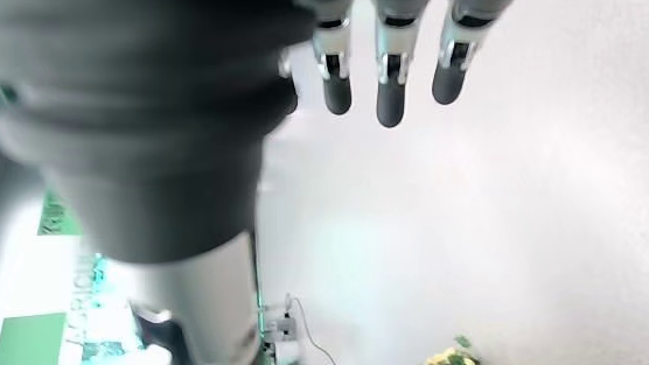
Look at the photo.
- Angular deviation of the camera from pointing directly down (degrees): 71
